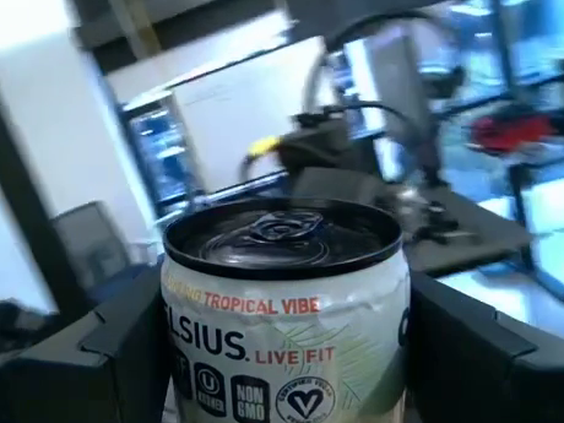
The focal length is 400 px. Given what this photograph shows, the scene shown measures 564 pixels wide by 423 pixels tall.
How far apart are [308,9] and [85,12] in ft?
5.773

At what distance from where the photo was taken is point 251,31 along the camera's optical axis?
3.121 m

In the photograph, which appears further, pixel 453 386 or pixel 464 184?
pixel 464 184

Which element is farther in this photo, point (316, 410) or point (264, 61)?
point (264, 61)

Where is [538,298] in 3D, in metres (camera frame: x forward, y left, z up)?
(2.274, -1.407, -0.479)

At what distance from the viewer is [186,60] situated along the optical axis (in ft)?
10.370

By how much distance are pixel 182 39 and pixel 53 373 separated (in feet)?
11.375

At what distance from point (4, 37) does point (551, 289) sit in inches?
158.34

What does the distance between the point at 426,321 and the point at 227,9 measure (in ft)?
11.250

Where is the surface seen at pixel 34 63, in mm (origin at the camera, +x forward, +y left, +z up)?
(2904, 1918, 1152)

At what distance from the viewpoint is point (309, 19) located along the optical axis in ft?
10.312

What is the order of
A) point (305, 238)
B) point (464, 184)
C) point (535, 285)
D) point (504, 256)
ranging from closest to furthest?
point (305, 238) < point (504, 256) < point (535, 285) < point (464, 184)

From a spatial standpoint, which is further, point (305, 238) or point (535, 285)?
point (535, 285)

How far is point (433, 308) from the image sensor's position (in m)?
0.083

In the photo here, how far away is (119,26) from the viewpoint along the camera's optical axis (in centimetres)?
301.8

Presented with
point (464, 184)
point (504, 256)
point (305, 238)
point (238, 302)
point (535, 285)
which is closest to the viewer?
point (238, 302)

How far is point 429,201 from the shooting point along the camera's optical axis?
116.7 centimetres

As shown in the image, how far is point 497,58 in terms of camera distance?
3.245m

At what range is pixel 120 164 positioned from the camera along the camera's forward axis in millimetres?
3229

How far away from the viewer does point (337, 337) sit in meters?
0.071

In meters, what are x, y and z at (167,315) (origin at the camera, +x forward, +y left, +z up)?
(0.081, 0.024, -0.022)

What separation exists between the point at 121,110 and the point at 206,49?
870 millimetres
